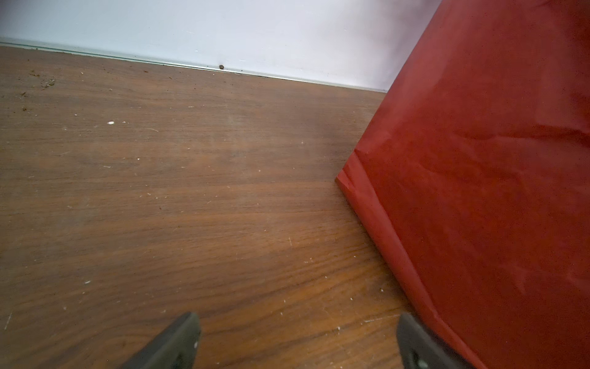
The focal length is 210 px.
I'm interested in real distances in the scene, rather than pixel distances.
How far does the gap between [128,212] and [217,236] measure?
3.20 inches

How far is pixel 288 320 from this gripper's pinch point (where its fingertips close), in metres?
0.09

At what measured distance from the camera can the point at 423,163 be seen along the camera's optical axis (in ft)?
0.55

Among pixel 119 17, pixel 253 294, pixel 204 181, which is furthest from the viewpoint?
pixel 119 17

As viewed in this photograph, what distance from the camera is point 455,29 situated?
138mm

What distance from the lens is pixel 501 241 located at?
131mm

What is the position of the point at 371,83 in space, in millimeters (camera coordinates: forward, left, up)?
(515, -191, 263)

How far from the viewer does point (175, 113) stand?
0.27 metres

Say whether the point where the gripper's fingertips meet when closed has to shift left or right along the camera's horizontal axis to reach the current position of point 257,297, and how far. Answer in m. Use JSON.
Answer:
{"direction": "left", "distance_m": 0.032}

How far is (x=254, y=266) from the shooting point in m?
0.19

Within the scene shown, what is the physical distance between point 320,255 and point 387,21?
46.6cm

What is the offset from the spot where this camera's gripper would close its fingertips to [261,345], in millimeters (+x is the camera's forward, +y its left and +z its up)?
(64, 26, -57)

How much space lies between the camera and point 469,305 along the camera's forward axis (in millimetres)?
152

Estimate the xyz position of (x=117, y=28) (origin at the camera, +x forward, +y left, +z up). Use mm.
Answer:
(298, 256, 227)

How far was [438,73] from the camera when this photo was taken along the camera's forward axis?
0.15 meters

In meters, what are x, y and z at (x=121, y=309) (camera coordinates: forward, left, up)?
(0.149, 0.126, -0.077)

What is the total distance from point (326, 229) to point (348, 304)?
0.236 ft

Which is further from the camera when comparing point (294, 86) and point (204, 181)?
point (294, 86)

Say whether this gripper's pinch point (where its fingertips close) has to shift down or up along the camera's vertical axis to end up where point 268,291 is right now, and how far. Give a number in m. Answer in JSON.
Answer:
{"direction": "down", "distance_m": 0.028}

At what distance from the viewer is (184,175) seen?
22.3 centimetres

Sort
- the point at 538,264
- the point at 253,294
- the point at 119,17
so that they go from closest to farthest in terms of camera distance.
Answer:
the point at 538,264 < the point at 253,294 < the point at 119,17

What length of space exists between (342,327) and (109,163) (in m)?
0.27

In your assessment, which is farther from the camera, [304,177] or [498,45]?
[304,177]

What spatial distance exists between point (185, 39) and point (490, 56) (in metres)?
0.39

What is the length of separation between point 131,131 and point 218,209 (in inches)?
5.47

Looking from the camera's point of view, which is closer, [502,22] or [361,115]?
[502,22]

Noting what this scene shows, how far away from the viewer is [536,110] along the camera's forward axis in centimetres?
10.9
